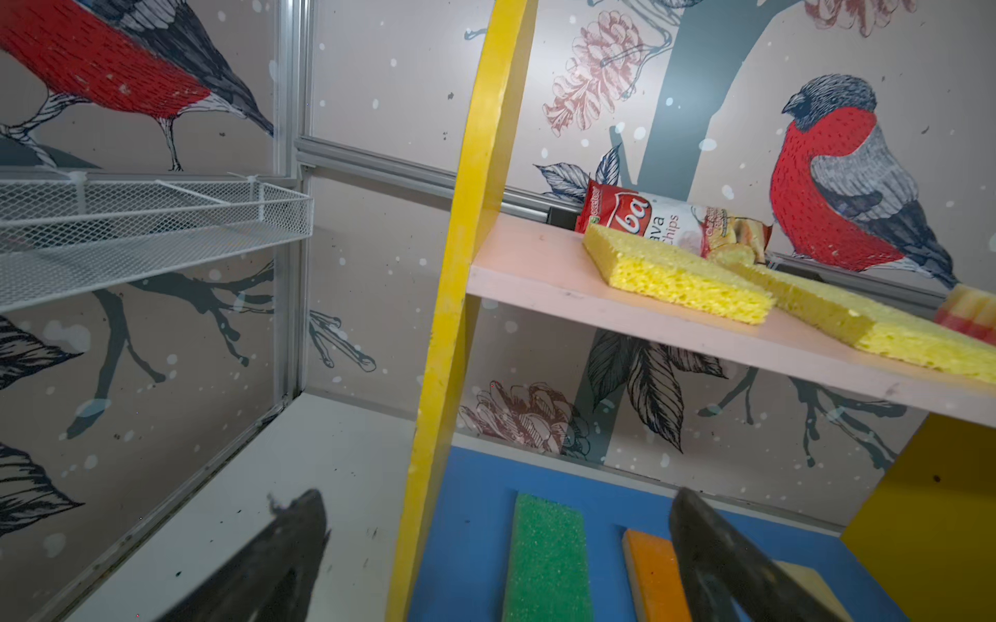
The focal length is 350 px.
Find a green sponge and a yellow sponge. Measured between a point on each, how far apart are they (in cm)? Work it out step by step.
Green sponge: pixel (548, 592), depth ≈ 28.0 cm
Yellow sponge: pixel (645, 266), depth ≈ 16.5 cm
Difference across the image ≈ 23.5 cm
Depth difference = 28.0 - 16.5 = 11.5 cm
Total distance = sqrt(difference across the image^2 + depth difference^2) = sqrt(23.5^2 + 11.5^2) = 26.2 cm
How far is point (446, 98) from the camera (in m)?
0.541
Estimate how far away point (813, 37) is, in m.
0.482
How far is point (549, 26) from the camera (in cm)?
50.7
